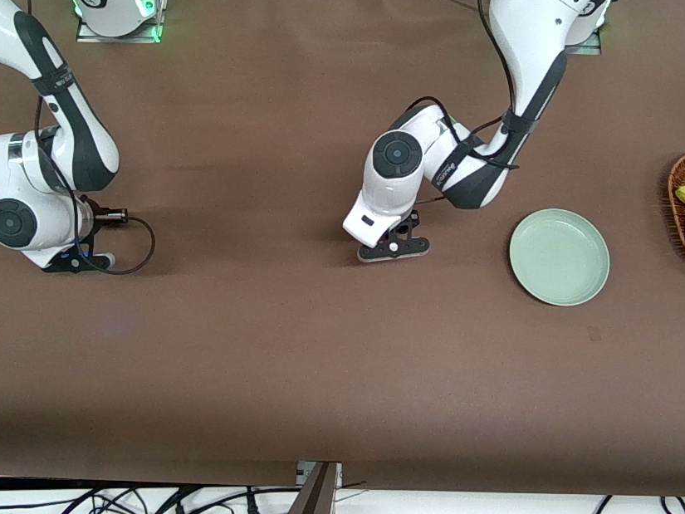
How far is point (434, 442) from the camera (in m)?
0.98
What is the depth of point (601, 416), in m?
0.99
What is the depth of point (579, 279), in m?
1.07
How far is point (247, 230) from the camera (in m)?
1.11
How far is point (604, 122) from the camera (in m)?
1.19
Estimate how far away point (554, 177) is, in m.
1.14
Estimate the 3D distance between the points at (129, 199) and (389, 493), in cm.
76.5
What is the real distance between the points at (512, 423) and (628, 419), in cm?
21.2
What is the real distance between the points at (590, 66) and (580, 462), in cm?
84.0
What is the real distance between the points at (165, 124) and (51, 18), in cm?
40.4
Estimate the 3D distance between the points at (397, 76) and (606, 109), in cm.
46.6
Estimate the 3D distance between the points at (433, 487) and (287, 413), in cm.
28.7
